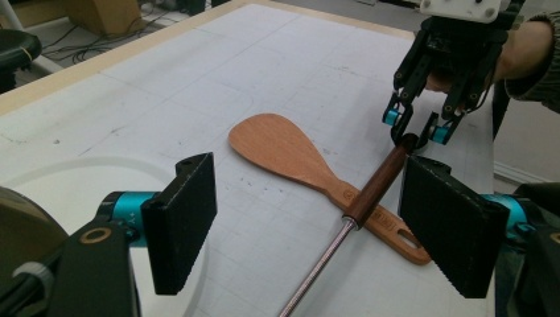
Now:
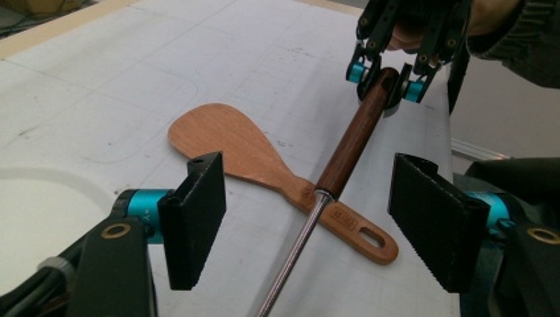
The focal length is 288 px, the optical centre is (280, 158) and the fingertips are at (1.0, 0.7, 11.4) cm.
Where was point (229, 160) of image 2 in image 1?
[280, 162]
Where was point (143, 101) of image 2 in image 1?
[207, 109]
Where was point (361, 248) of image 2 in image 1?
[398, 248]
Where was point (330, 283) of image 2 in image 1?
[368, 275]
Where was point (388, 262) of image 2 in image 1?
[425, 262]
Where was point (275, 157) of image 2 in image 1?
[321, 163]
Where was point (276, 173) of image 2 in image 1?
[322, 176]
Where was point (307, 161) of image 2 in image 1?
[350, 168]
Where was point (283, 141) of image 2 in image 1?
[328, 150]
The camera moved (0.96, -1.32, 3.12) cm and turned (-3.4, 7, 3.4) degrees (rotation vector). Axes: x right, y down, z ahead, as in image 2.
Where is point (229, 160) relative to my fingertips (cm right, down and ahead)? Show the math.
Same point in image 1: (280, 162)
Lens distortion: small
Without the rotation = (280, 162) rotated by (3.4, -7, -3.4) degrees = (244, 146)
Shift in x = 244 - 229 = 15 px
Pixels from centre = 244 - 280 = -36 px
Depth = (focal length * move right - pixels from centre * move ahead) / shift = (288 * 0.96 - (-36) * 3.12) / 15 = (276.48 - (-112.32)) / 15 = 388.8 / 15 = 25.9 cm
Right of the camera = (x - centre x) * depth / focal length = (229 - 280) * 25.9 / 288 = -4.6 cm
Down from the camera = (y - centre y) * depth / focal length = (160 - 158) * 25.9 / 288 = 0.2 cm
Offset = (right, down, depth) - fingertips = (-4.6, 0.2, 25.9) - (1.0, 0.7, 11.4) = (-5.6, -0.5, 14.5) cm
Between the fingers? no
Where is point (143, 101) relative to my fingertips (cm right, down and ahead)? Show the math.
Same point in image 1: (207, 109)
Lens distortion: small
Without the rotation = (207, 109) rotated by (3.4, -7, -3.4) degrees = (164, 95)
Shift in x = 164 - 143 = 21 px
Pixels from centre = 164 - 280 = -116 px
Depth = (focal length * move right - pixels from centre * move ahead) / shift = (288 * 0.96 - (-116) * 3.12) / 21 = (276.48 - (-361.92)) / 21 = 638.4 / 21 = 30.4 cm
Right of the camera: about -14.6 cm
Down from the camera: about -6.1 cm
Offset = (right, down, depth) - fingertips = (-14.6, -6.1, 30.4) - (1.0, 0.7, 11.4) = (-15.6, -6.8, 19.0) cm
Between the fingers? no
